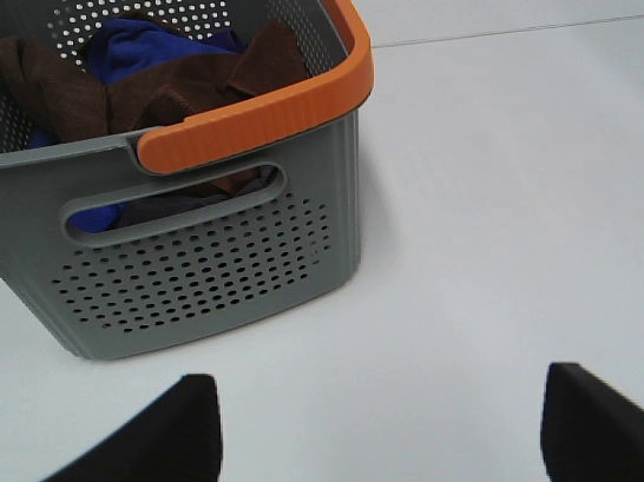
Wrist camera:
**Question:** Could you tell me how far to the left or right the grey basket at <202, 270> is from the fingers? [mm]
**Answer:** Left 107 millimeters

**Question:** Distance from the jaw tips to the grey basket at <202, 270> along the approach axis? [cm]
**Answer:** 24.5 centimeters

